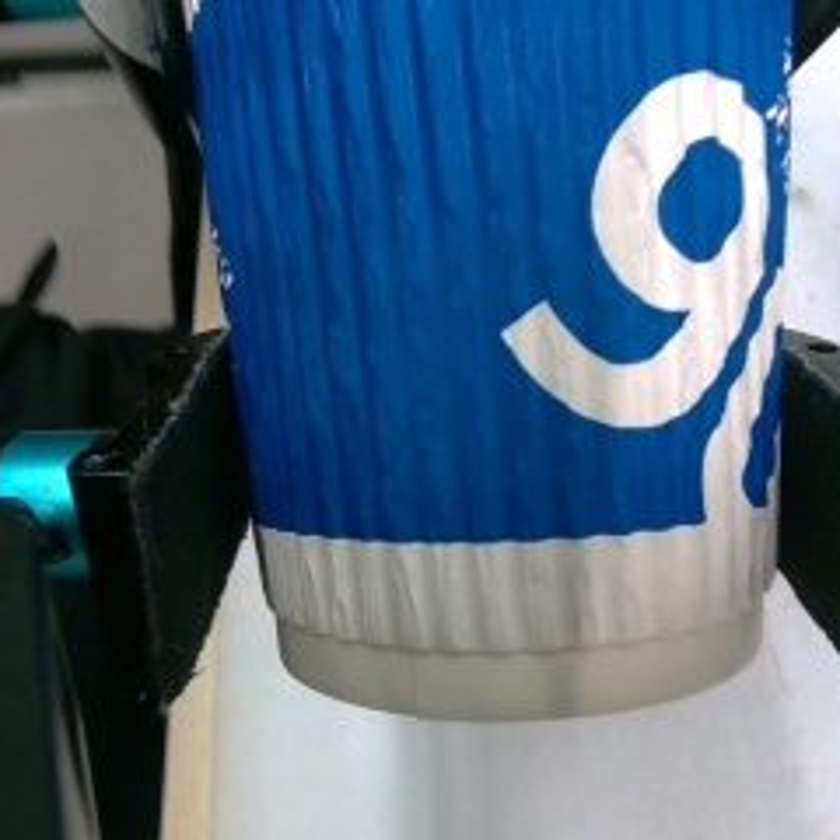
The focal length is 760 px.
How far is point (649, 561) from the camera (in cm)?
7.6
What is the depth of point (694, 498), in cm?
7.8
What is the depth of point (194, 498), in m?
0.085
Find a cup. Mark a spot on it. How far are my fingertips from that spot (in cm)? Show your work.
Where the fingertips would meet: at (490, 463), depth ≈ 11.2 cm
Cup: at (495, 316), depth ≈ 7.1 cm
Forward = object depth - fingertip depth = 7.1 - 11.2 = -4.1 cm
Right of the fingertips ≈ -0.3 cm
Down from the fingertips ≈ -1.6 cm
Total distance = √(forward² + right² + down²) = √((-4.1)² + (-0.3)² + (-1.6)²) = 4.4 cm
